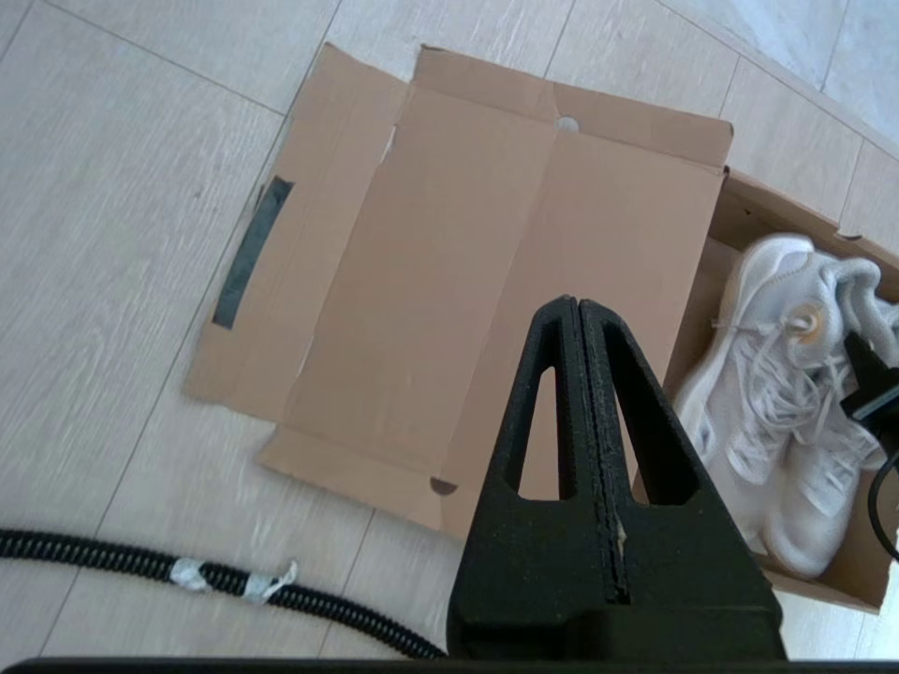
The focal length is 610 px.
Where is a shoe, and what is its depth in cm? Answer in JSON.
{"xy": [750, 396], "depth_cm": 59.5}
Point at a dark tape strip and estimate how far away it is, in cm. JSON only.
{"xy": [275, 195], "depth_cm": 55.1}
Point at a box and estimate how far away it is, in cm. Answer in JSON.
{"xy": [483, 190], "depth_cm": 55.0}
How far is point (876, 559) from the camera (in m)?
0.597
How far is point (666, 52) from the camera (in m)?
0.703
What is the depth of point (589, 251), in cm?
53.9
